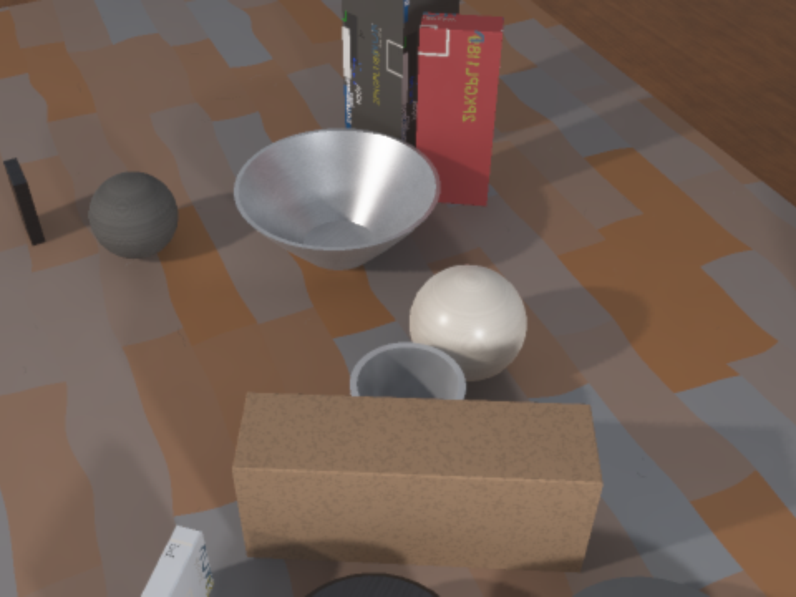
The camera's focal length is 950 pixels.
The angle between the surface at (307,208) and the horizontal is 49°.
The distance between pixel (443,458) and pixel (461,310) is 4.2 inches.
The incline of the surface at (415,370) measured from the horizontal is 82°.
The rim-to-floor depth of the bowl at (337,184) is 1.9 inches.
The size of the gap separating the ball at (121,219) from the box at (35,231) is 1.5 inches.
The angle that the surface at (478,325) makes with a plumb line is 41°.
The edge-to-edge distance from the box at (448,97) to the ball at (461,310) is 4.7 inches.
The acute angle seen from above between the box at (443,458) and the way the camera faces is 89°.
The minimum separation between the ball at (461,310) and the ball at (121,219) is 6.7 inches.
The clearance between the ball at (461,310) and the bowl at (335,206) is 1.4 inches.
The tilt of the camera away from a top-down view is 47°.
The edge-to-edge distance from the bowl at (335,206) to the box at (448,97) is 0.2 inches.
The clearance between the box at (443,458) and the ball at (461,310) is 2.2 inches.
